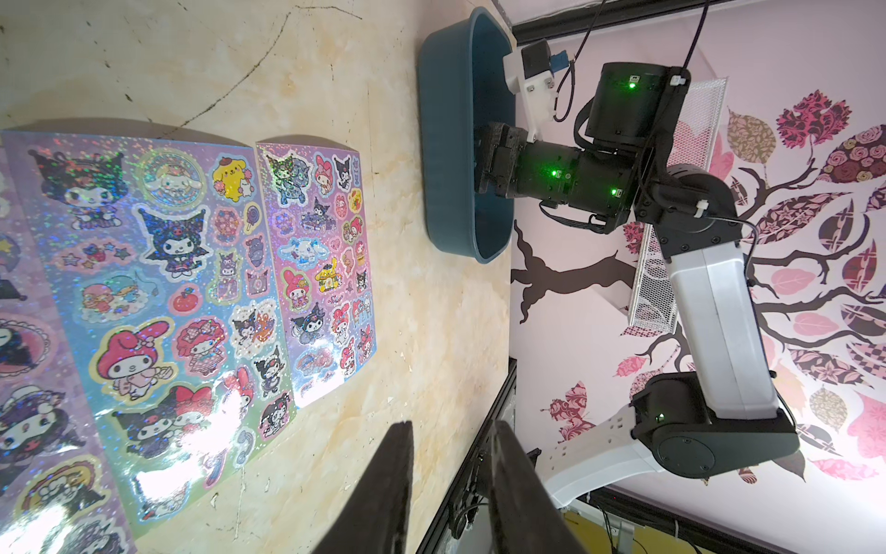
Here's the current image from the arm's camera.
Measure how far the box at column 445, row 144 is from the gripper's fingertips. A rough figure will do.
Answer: 26 centimeters
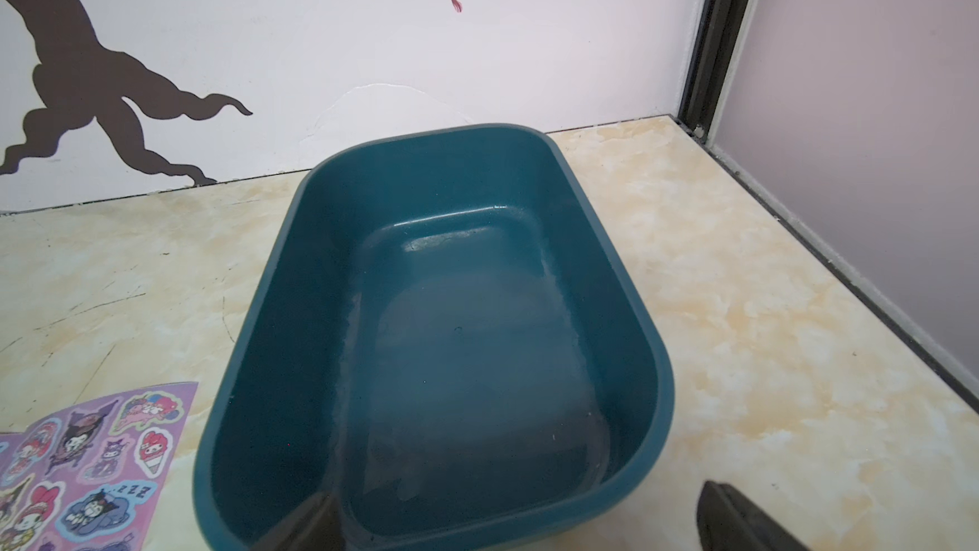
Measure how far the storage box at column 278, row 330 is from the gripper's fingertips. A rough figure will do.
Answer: 14 centimeters
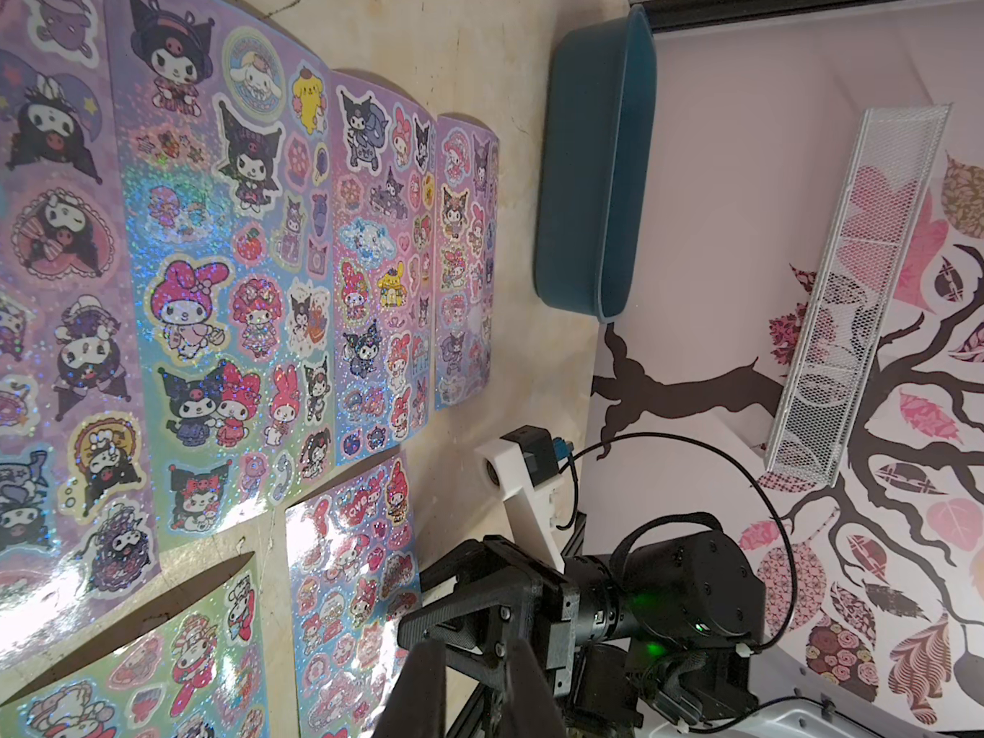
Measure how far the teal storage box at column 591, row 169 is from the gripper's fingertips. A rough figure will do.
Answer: 39 centimeters
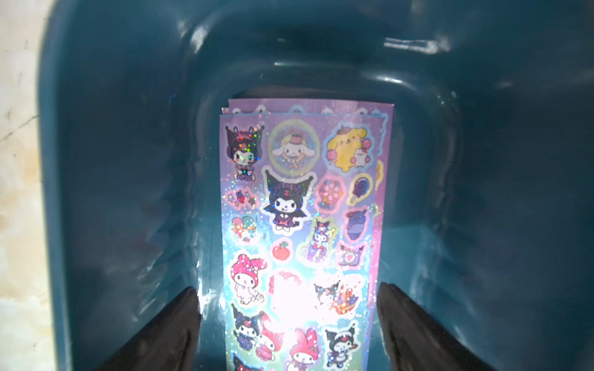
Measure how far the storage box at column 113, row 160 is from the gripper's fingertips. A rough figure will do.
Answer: 9 centimeters
